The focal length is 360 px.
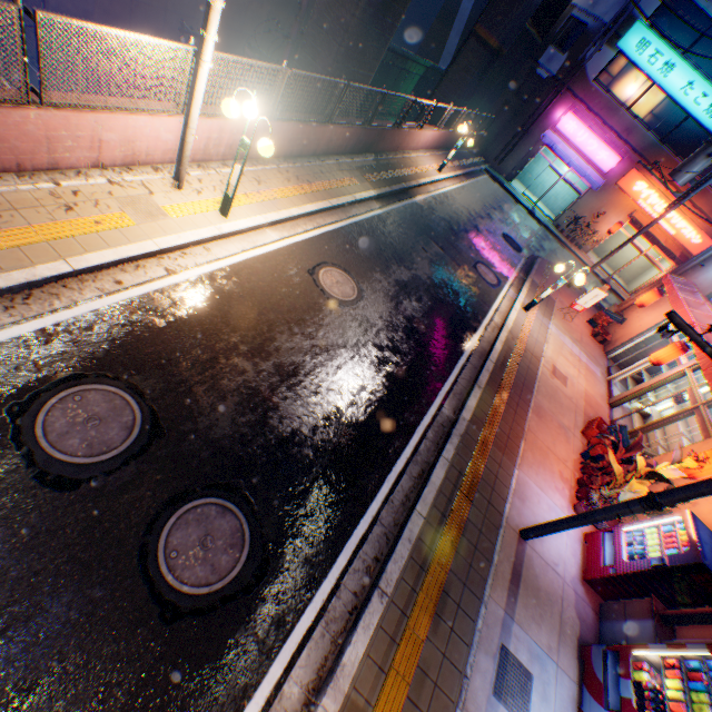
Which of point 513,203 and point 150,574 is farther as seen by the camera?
point 513,203

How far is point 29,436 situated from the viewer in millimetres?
4023

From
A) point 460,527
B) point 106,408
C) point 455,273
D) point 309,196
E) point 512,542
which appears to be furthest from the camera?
point 455,273

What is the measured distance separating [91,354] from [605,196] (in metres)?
29.7

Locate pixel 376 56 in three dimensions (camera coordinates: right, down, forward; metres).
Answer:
(0.73, -10.69, 12.70)

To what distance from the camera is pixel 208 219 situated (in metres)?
7.24

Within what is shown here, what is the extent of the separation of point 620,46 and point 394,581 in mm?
29521

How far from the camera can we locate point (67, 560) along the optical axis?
3633mm

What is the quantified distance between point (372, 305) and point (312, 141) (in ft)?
18.8

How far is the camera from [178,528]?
4.27 metres

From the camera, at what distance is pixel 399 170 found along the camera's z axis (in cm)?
1502

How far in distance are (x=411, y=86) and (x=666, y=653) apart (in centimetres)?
5036

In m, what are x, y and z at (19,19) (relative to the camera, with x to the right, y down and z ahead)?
(-4.07, -4.07, 4.30)

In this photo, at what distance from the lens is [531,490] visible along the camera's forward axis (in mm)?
7766

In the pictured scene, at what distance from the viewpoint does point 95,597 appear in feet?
11.8

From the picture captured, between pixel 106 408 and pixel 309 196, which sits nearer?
pixel 106 408

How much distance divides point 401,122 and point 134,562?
15945mm

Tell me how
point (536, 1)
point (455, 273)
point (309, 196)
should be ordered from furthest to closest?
point (536, 1)
point (455, 273)
point (309, 196)

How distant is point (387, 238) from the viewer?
11414 mm

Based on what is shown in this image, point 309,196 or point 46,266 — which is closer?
point 46,266

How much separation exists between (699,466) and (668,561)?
83.1 inches

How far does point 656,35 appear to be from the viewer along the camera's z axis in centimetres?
1936

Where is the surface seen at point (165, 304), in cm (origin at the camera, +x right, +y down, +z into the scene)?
(-315, -85, 588)
